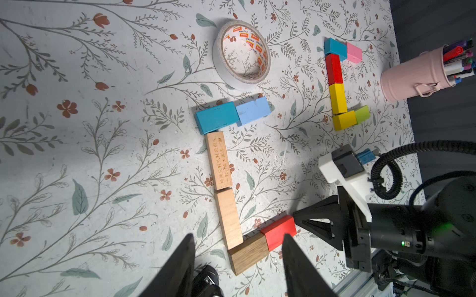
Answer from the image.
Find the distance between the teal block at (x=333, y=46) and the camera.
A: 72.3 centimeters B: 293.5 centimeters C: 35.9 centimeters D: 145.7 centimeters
C

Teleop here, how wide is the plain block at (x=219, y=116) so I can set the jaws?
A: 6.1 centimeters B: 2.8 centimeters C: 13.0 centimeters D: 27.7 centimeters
B

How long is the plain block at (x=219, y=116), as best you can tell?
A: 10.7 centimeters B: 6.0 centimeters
B

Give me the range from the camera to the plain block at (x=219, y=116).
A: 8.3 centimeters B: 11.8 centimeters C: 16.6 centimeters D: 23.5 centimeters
D

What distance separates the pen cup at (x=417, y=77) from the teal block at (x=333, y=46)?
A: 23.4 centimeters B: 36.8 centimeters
A

